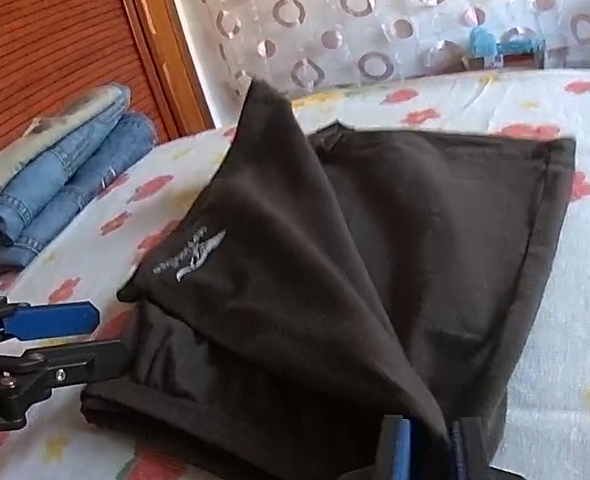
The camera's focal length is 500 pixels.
[request] distance from camera to the spot at <314, 72>?
[reply] Its depth is about 7.3 ft.
[request] Is it the spot at <150, 45> or the spot at <232, 89> that's closer to the camera?
[reply] It's the spot at <150, 45>.
[request] Pick the farther one: the spot at <78, 172> or the spot at <466, 33>.
[reply] The spot at <466, 33> lies farther out.
[request] Quick check: how far is the spot at <232, 89> from the spot at <78, 172>?
[reply] ~6.5 ft
[request] Report the depth value at the spot at <365, 78>.
[reply] It's 7.0 ft away.
